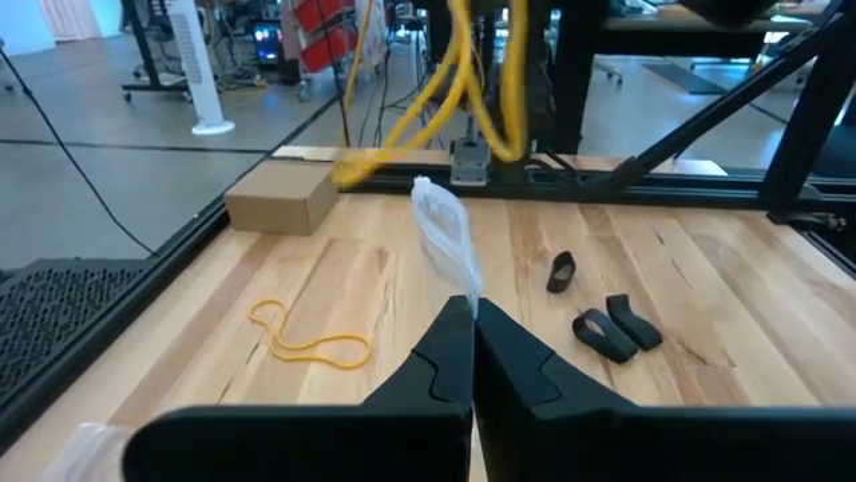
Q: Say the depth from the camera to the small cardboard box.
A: The small cardboard box lies at roughly 20.1in from the camera.
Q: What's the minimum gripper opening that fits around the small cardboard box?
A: Edge to edge, the small cardboard box spans 5.2in.
